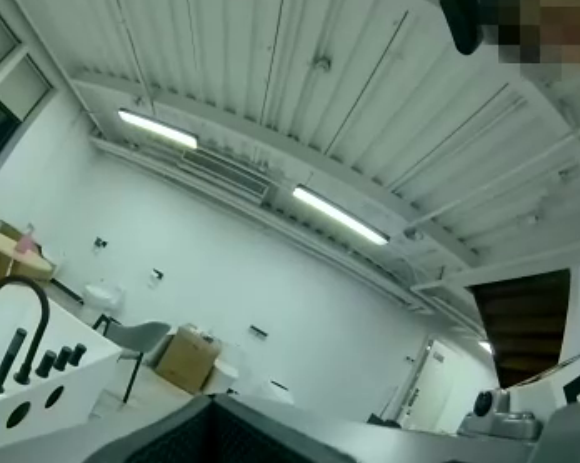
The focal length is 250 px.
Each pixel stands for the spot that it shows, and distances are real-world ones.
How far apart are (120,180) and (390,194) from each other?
3.856 metres

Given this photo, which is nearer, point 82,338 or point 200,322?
point 82,338

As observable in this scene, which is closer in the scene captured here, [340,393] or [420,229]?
[420,229]

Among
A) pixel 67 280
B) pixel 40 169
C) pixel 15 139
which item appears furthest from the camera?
pixel 67 280

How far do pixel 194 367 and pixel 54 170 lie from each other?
3.547m

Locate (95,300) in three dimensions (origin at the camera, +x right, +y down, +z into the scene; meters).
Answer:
(-2.295, 0.786, 2.337)

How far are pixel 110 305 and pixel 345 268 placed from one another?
348.4cm

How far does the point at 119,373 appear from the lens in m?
1.706

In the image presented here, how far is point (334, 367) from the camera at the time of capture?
11.853 ft

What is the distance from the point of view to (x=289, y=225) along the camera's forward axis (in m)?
3.564

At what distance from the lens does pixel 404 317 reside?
4172 millimetres

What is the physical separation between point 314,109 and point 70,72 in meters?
3.042

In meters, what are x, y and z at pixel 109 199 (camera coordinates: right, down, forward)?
(-2.836, -0.645, 3.401)

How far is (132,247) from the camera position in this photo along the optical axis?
10.776ft

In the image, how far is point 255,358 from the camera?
3316mm

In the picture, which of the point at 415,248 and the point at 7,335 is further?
the point at 415,248

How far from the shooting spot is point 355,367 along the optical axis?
3.713 metres

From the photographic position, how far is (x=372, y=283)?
410.8cm

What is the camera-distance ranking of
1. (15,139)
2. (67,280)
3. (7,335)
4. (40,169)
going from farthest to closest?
(67,280), (40,169), (15,139), (7,335)

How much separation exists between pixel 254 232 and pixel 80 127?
3.237 metres

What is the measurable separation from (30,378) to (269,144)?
8.271ft

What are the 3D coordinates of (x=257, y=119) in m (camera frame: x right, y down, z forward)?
(-0.279, -1.139, 2.525)

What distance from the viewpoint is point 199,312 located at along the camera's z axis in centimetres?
328.5
